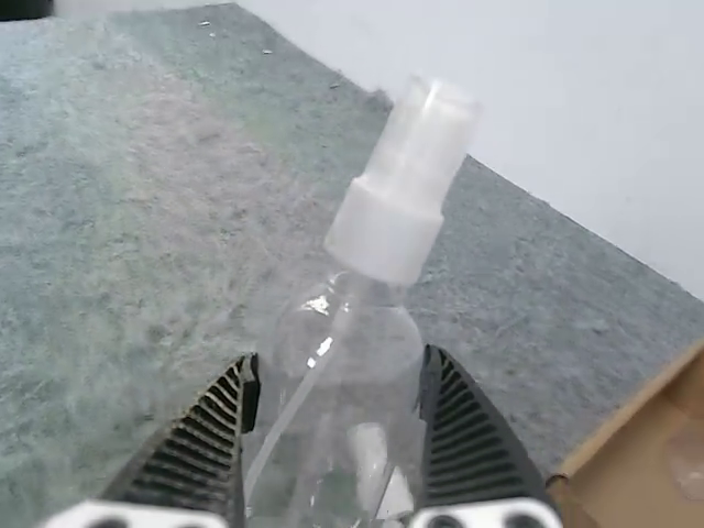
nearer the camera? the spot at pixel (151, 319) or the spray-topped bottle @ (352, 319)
the spray-topped bottle @ (352, 319)
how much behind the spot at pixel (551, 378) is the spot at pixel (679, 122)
2.6 inches
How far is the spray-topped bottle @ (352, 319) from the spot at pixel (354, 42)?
20.4 inches
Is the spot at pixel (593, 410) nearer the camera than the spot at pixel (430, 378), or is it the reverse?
the spot at pixel (430, 378)
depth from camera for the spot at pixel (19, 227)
12.2 inches
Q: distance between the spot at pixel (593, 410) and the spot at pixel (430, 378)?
9.0 inches
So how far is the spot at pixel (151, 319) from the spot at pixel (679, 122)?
15.7 inches
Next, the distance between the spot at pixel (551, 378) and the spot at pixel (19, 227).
13.7 inches
